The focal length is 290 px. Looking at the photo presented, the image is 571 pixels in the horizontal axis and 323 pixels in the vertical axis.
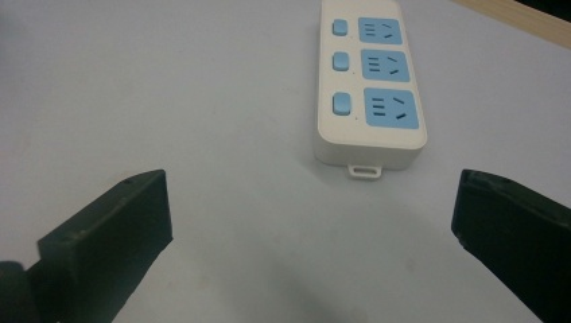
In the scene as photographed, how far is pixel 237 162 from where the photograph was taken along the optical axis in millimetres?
207

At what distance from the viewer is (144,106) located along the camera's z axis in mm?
234

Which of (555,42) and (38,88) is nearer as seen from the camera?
(38,88)

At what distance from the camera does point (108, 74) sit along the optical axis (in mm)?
254

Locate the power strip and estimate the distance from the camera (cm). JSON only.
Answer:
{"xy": [366, 86], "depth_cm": 20.7}

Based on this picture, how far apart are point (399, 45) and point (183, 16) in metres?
0.214

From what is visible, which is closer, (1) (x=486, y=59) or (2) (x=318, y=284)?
(2) (x=318, y=284)

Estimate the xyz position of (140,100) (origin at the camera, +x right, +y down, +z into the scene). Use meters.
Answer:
(-0.118, -0.050, 0.238)

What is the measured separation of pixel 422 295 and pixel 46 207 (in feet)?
0.778

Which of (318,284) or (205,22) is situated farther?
(205,22)

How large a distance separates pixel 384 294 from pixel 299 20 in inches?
10.16

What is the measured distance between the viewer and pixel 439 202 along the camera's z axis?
0.633 ft

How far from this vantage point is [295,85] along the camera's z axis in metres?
0.248

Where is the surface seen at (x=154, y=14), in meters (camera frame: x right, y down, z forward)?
(-0.136, -0.153, 0.302)

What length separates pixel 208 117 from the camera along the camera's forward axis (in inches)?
9.01

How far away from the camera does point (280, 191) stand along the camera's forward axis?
196mm

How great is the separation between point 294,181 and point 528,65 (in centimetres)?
24.7

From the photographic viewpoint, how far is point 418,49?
10.86 inches
